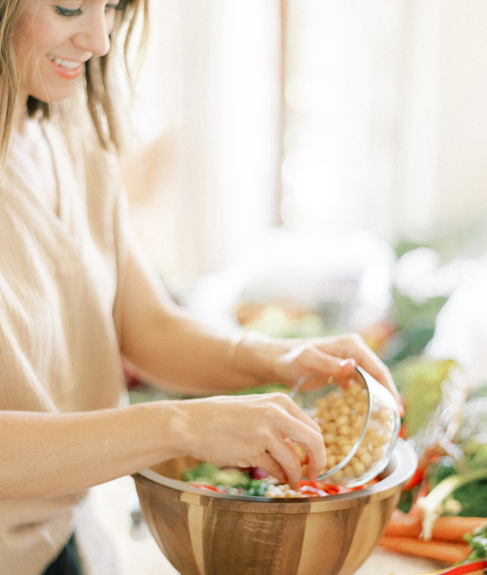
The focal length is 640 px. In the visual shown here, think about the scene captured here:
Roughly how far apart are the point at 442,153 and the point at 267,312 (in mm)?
1485

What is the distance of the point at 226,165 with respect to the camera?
320cm

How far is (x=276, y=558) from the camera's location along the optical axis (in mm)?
675

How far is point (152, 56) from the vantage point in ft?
10.3

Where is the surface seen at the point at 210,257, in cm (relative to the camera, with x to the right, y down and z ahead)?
(-17, -15, 329)

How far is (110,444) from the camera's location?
2.26 feet

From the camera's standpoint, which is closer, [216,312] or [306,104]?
[216,312]

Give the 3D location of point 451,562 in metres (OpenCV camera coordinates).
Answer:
(0.29, 0.38, 0.88)

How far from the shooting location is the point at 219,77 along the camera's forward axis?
310 cm

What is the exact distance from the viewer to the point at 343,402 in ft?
2.77

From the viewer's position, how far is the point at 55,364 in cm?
90

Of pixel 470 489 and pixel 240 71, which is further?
pixel 240 71

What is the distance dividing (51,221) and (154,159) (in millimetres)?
1952

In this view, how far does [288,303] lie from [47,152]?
1257 mm

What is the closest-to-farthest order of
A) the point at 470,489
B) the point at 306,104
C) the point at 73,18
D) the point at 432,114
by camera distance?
the point at 73,18
the point at 470,489
the point at 432,114
the point at 306,104

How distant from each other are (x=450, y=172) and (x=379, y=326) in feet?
4.48

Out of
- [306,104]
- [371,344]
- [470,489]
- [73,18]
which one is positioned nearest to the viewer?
[73,18]

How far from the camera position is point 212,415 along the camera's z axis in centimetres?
70

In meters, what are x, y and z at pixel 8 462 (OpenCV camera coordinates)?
(-0.25, 0.18, 0.67)

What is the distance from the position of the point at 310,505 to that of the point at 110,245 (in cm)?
58

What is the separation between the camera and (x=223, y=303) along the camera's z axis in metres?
2.09

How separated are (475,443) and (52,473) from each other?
740 mm

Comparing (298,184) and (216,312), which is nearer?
(216,312)
